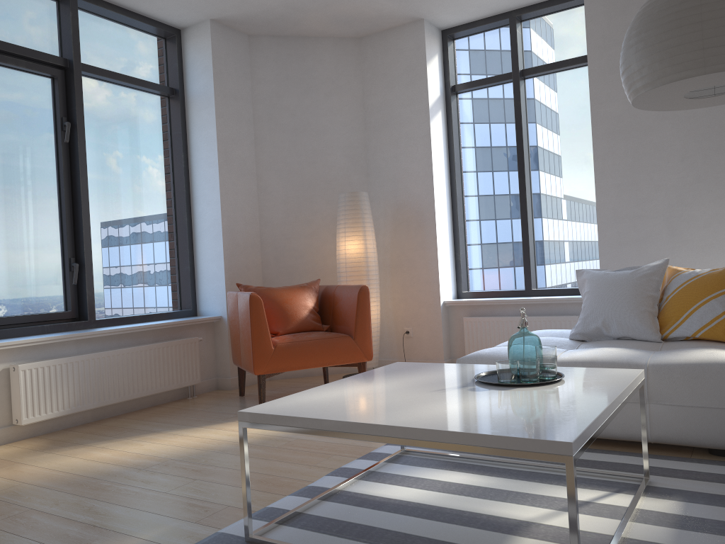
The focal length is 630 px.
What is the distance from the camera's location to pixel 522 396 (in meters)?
2.06

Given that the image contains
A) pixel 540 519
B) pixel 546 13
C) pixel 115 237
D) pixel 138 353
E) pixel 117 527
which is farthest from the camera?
pixel 546 13

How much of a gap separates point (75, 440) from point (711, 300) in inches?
140

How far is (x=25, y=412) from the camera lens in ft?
12.1

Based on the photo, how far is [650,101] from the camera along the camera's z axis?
2375 millimetres

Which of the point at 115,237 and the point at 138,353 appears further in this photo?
the point at 115,237

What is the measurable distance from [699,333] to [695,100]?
1266mm

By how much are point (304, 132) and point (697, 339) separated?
3587mm

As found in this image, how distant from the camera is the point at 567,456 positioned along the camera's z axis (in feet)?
4.95

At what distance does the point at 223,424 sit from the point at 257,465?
0.95m

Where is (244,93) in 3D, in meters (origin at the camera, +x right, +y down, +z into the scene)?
(-1.01, -1.52, 5.37)

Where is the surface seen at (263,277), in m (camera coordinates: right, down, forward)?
(-0.86, 0.05, 5.44)

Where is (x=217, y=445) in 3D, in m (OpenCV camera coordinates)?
(-0.78, 0.93, 3.37)

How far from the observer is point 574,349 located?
337 cm

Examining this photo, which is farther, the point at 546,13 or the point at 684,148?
the point at 546,13

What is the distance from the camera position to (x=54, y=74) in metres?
4.36

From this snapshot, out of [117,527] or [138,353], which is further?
[138,353]

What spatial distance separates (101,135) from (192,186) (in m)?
0.81

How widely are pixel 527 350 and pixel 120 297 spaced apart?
135 inches

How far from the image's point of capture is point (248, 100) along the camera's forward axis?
5.41 metres

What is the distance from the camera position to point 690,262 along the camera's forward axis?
4.29 metres

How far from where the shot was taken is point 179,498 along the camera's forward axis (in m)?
2.58

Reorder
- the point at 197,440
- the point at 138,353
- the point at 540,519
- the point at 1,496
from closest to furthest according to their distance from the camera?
1. the point at 540,519
2. the point at 1,496
3. the point at 197,440
4. the point at 138,353
